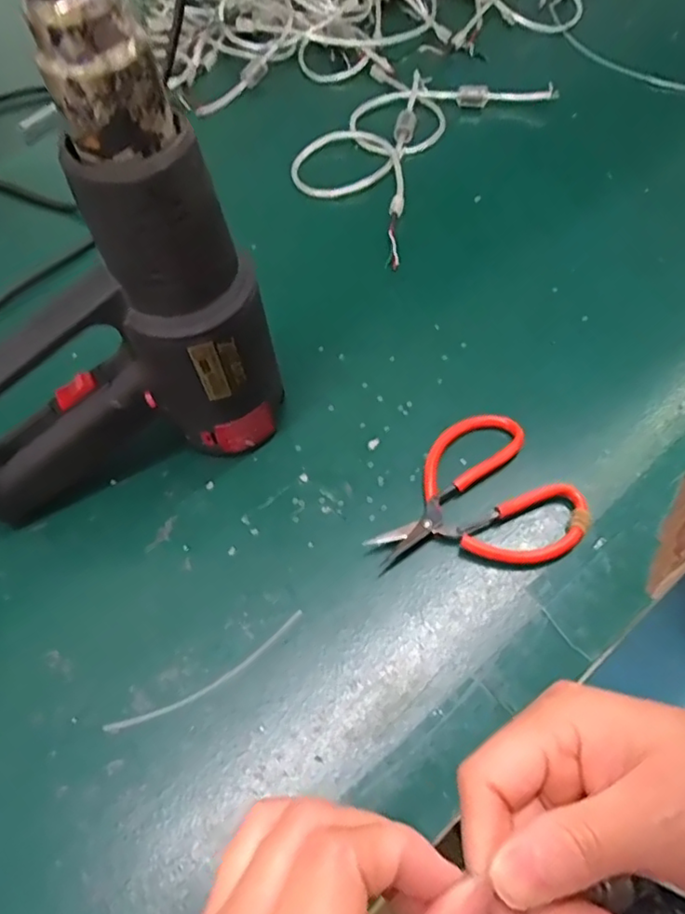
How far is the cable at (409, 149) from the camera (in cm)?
51.0
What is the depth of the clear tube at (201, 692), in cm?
29.8
